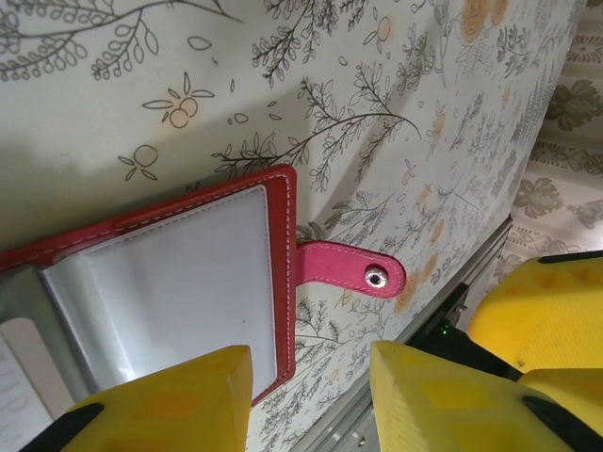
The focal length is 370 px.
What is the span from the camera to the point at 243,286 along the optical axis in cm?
12.5

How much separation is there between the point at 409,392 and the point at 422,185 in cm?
19.2

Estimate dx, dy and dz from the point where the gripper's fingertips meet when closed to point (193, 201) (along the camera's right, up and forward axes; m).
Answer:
(-0.031, 0.041, 0.004)

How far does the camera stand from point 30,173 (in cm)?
7.3

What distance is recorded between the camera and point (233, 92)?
0.10 meters

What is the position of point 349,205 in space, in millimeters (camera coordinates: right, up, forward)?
(21, 10, 176)

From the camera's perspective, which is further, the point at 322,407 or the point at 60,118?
the point at 322,407

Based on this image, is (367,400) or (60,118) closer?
(60,118)

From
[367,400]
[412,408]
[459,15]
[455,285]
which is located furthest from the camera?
[455,285]

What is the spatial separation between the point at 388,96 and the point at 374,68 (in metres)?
0.02

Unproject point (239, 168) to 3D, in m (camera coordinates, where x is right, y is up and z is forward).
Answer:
(-0.020, 0.018, 0.115)

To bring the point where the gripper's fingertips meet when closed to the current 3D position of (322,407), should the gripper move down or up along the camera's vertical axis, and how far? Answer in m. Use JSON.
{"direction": "down", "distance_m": 0.089}

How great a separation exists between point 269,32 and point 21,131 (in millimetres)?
68

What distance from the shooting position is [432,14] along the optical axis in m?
0.17

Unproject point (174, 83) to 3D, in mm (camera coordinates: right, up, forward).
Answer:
(-32, 35, 89)

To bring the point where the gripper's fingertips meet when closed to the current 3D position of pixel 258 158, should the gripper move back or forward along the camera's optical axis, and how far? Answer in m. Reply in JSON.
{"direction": "forward", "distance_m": 0.026}

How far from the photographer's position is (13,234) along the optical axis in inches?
2.94

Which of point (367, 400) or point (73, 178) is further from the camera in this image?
point (367, 400)

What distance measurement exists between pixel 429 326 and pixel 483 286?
27.2 centimetres

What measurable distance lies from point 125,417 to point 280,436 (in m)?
0.18

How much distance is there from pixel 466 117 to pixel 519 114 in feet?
0.54

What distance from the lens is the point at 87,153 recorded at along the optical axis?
80 mm

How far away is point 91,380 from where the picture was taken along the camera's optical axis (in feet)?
0.30

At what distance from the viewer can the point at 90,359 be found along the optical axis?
9.1 cm

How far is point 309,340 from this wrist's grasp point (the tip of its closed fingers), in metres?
0.11

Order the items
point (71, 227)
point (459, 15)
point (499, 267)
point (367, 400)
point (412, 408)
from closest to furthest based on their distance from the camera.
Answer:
1. point (412, 408)
2. point (71, 227)
3. point (459, 15)
4. point (367, 400)
5. point (499, 267)

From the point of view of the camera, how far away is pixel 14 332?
2.81 inches
